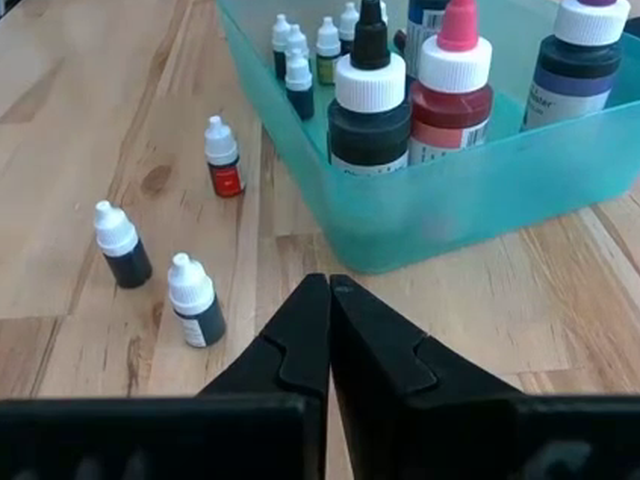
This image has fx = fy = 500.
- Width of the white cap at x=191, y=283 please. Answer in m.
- Looks like 0.018 metres.
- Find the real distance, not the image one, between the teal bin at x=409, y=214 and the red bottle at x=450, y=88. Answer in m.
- It's about 0.053 metres.
